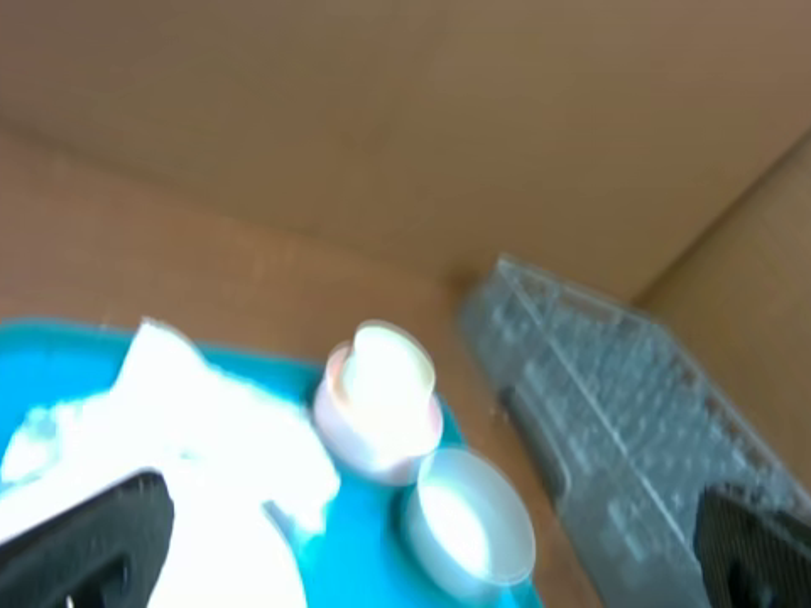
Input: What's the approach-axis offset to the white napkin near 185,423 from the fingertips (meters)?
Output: 0.239
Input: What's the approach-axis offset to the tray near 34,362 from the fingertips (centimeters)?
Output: 24.3
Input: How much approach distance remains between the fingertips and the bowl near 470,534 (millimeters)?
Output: 279
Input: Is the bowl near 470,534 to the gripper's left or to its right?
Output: right
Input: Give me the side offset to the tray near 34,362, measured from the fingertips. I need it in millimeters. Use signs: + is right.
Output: -272
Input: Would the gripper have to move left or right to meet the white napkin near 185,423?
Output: left
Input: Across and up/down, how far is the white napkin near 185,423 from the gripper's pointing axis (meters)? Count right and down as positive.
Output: -0.177, 0.172
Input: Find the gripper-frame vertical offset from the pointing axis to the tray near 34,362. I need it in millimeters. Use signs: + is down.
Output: 124
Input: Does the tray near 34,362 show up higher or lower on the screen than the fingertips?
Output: higher
